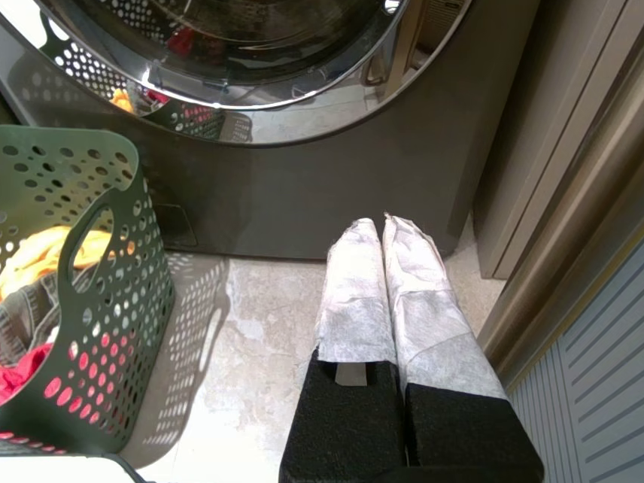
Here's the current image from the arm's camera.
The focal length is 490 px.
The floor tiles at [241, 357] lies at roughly 78.3 cm from the camera.
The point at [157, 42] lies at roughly 55.2 cm from the camera.
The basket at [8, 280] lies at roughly 71.5 cm from the camera.
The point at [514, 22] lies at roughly 50.6 cm from the camera.
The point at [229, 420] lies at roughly 71.8 cm from the camera.
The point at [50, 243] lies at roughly 75.0 cm from the camera.
